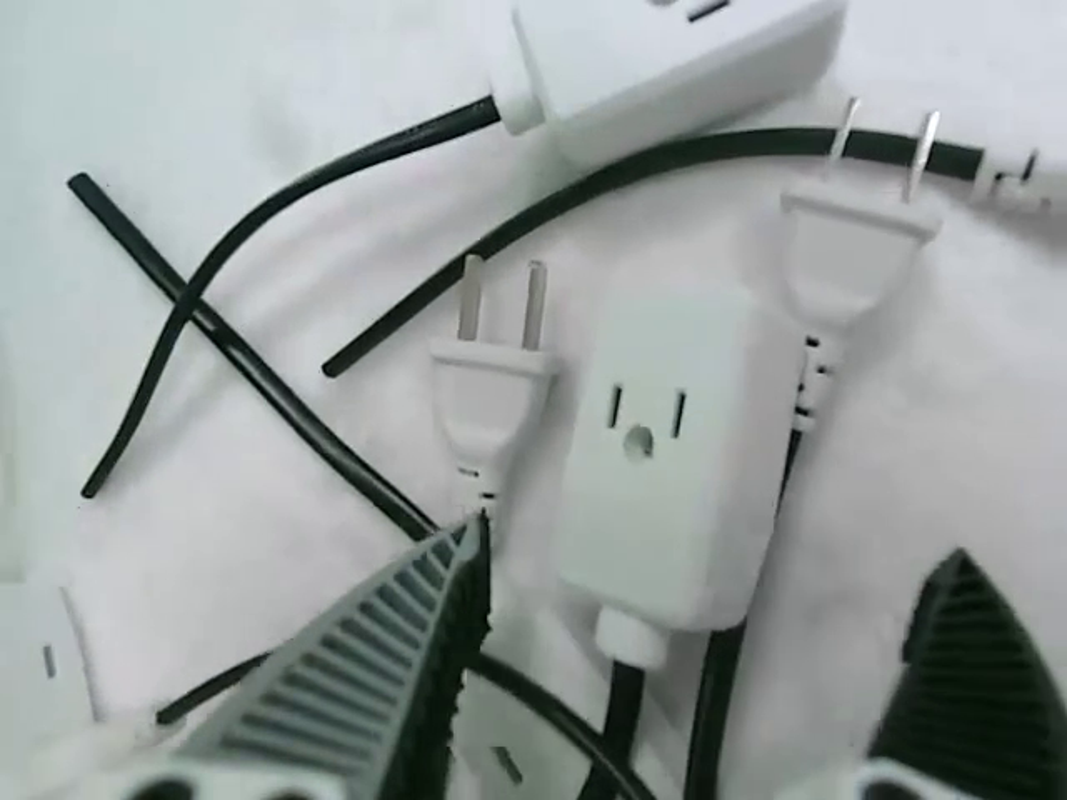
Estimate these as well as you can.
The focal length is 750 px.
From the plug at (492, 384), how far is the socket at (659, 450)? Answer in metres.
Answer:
Approximately 0.036 m.
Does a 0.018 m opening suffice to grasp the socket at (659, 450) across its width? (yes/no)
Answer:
No.
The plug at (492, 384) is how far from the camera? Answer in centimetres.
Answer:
Approximately 13.4 cm.
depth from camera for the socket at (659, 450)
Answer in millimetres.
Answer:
Approximately 111 mm.
